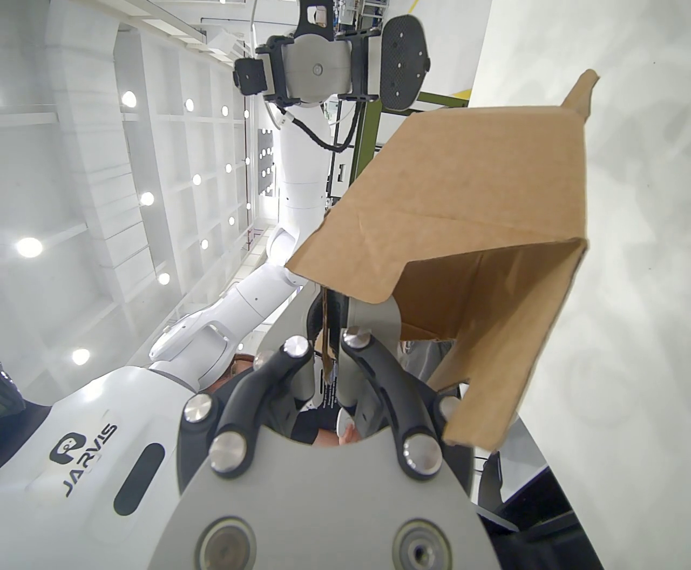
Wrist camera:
Which lies at a shorter distance from the camera: the spot at (502, 68) or the spot at (579, 202)? Answer in a sentence.
Answer: The spot at (579, 202) is in front.
What's the depth to the carton at (459, 178)? Tell me briefly.
Answer: 9 cm.
Estimate the distance between the camera and the spot at (393, 204). Tell me briefly.
Answer: Roughly 9 cm.
depth of the spot at (603, 325)
Tell me briefly.
Answer: About 23 cm from the camera.
quick q: the spot at (292, 38) under 30 cm from the cam?
Answer: yes
The spot at (615, 356) is how far from the camera? Tell me briefly.
Answer: Somewhere near 21 cm.
